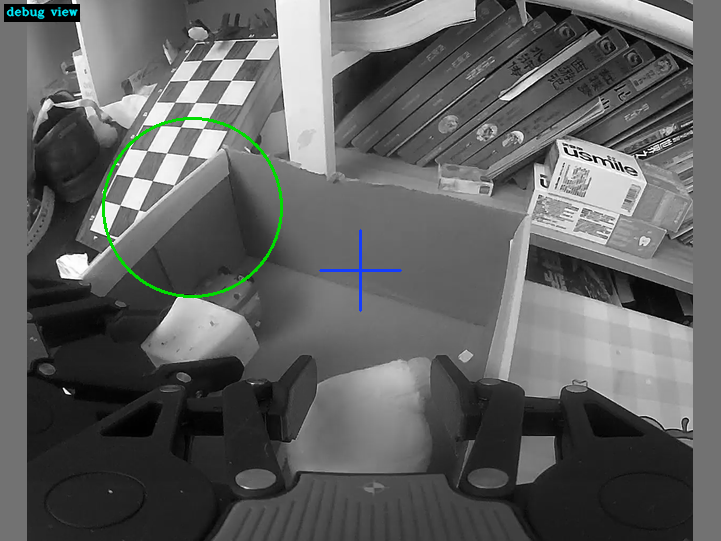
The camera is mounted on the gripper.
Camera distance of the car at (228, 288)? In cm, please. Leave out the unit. 28.1
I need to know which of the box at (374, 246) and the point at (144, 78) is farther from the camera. point at (144, 78)
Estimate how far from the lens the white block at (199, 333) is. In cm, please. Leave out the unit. 19.4
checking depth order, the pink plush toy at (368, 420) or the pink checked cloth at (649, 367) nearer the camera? pink plush toy
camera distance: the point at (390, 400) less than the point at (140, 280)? Yes
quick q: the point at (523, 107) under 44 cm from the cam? Yes
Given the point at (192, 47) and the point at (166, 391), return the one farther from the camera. point at (192, 47)
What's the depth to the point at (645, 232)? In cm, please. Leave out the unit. 30.3
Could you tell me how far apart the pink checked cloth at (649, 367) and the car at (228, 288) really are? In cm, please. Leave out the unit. 36.7
